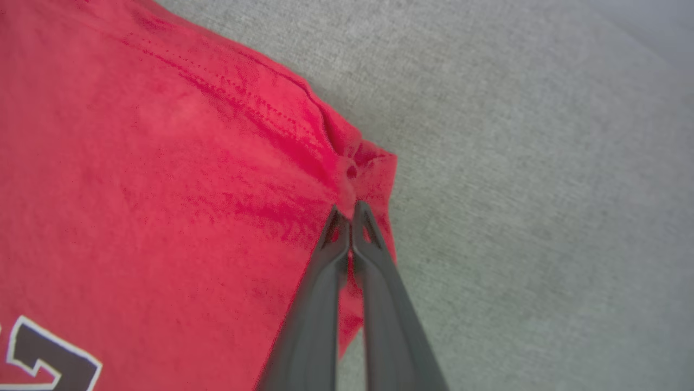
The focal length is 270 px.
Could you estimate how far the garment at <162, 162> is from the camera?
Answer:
Approx. 11.3 cm
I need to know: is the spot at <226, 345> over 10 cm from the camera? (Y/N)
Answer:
Y
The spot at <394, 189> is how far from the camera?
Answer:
Approx. 12.1 cm
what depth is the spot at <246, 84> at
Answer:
Approx. 11.2 cm
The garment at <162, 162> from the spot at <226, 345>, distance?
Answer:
Approx. 8.7 cm
